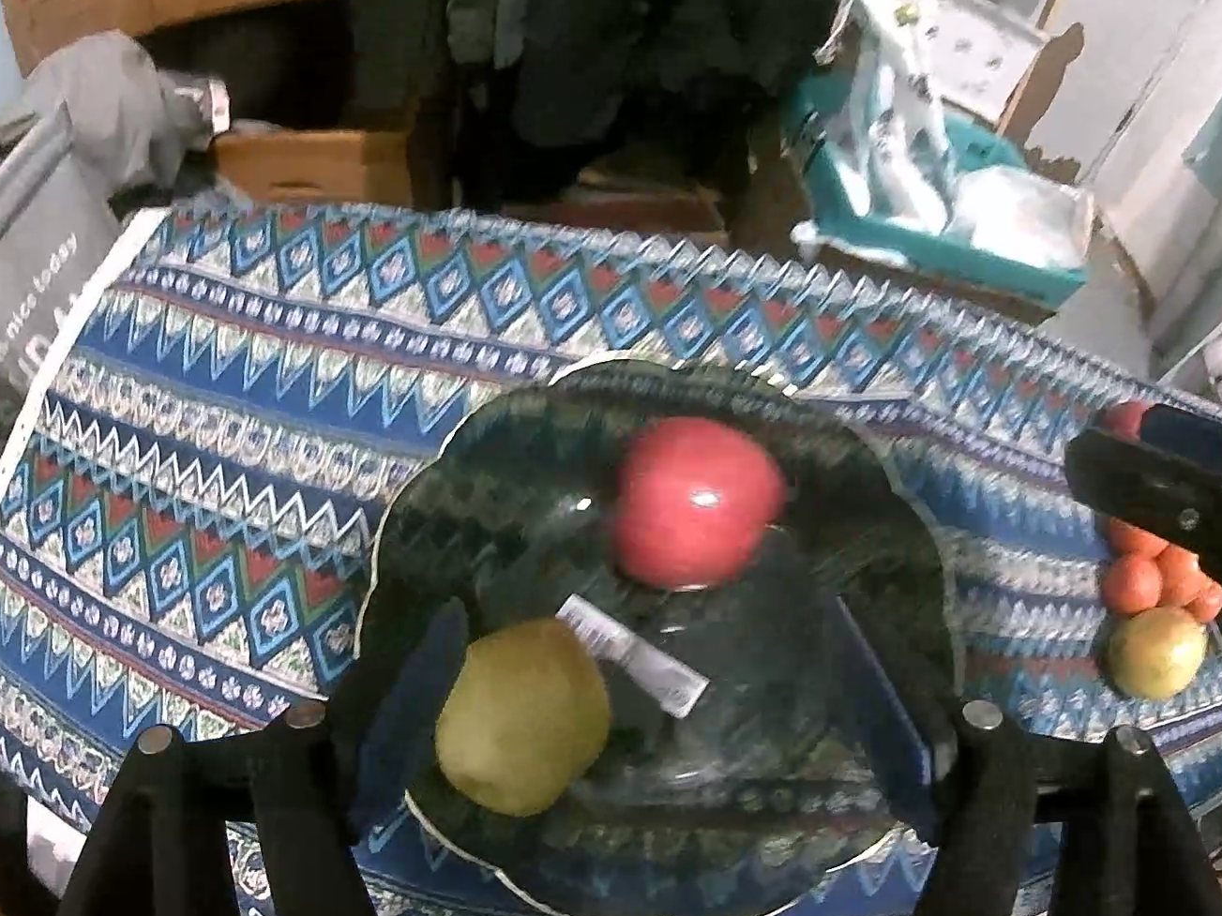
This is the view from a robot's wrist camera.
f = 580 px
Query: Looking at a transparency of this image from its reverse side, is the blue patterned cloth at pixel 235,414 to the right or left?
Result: Right
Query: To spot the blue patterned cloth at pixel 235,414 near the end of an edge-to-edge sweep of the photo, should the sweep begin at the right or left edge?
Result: Right
